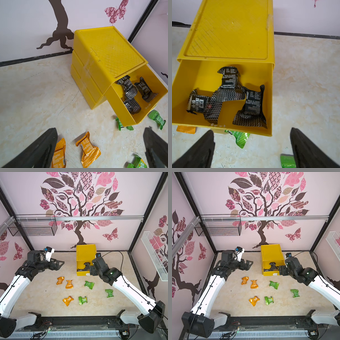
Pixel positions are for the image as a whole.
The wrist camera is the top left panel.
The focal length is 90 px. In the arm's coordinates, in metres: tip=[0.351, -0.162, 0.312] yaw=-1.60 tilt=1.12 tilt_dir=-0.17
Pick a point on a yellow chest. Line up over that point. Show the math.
Yellow chest: at (107, 48)
Going straight down, the gripper lands at: (74, 148)
Error right in the image ≈ 0.055 m
Error up in the image ≈ 0.246 m
Image right, in the arm's axes = (cos(yaw), sin(yaw)) = (cos(-1.60), sin(-1.60)) = (-0.029, -1.000)
Image up, in the arm's axes = (-sin(yaw), cos(yaw)) = (1.000, -0.029)
Move = error right × image right + error up × image up = 0.055 × (-0.029, -1.000) + 0.246 × (1.000, -0.029) = (0.244, -0.062) m
New position = tip + move = (0.351, -0.162) + (0.244, -0.062) = (0.595, -0.224) m
Length of the move = √(0.244² + (-0.062)²) = 0.252 m
Lined up before moving (within 0.02 m)? 0.252 ≥ 0.02, so no
